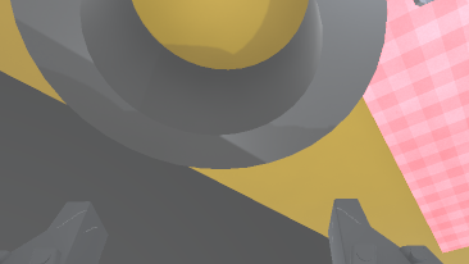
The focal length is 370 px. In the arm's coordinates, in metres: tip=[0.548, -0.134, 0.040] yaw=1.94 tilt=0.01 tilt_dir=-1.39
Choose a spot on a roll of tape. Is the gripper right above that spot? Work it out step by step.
Roll of tape: pixel (171, 90)
Where the gripper would land: (224, 151)
Gap right in the picture ≈ -0.023 m
Gap up in the picture ≈ 0.015 m
Picture right, in the arm's axes = (cos(yaw), sin(yaw)) = (cos(1.94), sin(1.94)) = (-0.361, 0.933)
Picture up, in the arm's axes = (-sin(yaw), cos(yaw)) = (-0.933, -0.361)
Move = gap right · picture right + gap up · picture up = -0.023 · (-0.361, 0.933) + 0.015 · (-0.933, -0.361) = (-0.006, -0.027) m
New position = tip + move = (0.548, -0.134) + (-0.006, -0.027) = (0.542, -0.161) m
Length of the move = √((-0.006)² + (-0.027)²) = 0.028 m
Lined up (within 0.02 m)? 0.028 ≥ 0.02, so no
